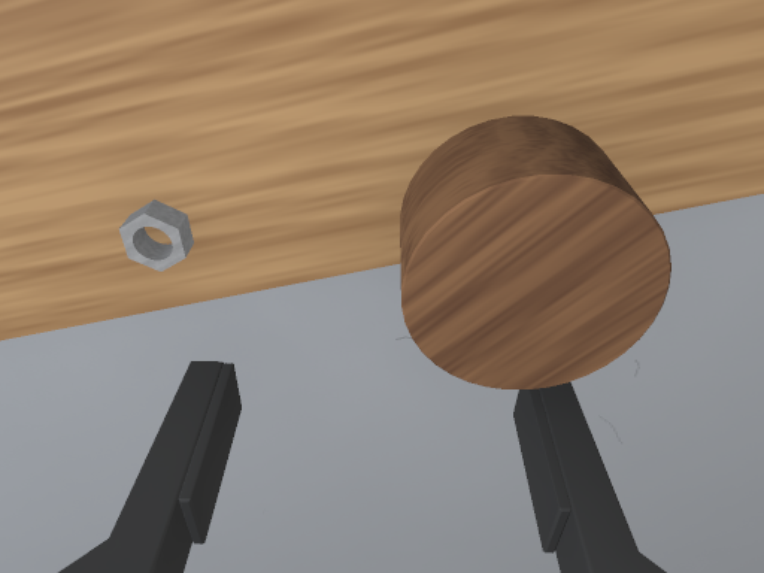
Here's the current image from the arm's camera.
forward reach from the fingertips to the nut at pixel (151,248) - 1 centimeter
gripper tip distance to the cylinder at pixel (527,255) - 6 centimeters
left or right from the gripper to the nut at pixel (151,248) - left
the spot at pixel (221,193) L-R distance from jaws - 3 centimeters left
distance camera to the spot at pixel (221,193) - 12 centimeters
